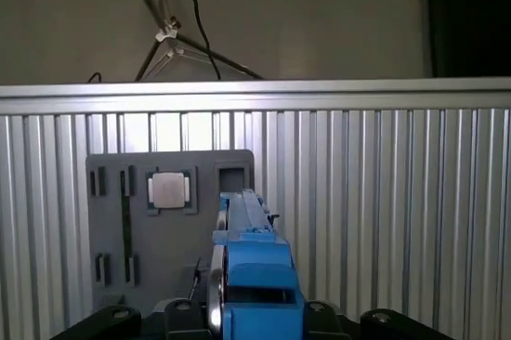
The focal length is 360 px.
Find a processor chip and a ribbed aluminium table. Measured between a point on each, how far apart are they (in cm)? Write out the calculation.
Processor chip: at (167, 189), depth ≈ 43.5 cm
Ribbed aluminium table: at (380, 203), depth ≈ 45.6 cm
Difference in the image plane ≈ 26.5 cm
Depth difference = 45.6 − 43.5 = 2.1 cm
Straight-line distance = √(difference in the image plane² + depth difference²) = √(26.5² + 2.1²) = 26.6 cm
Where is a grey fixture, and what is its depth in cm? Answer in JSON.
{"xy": [111, 223], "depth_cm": 45.3}
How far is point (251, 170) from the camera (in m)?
0.449
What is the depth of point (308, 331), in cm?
9.1
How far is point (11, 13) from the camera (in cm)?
125.9
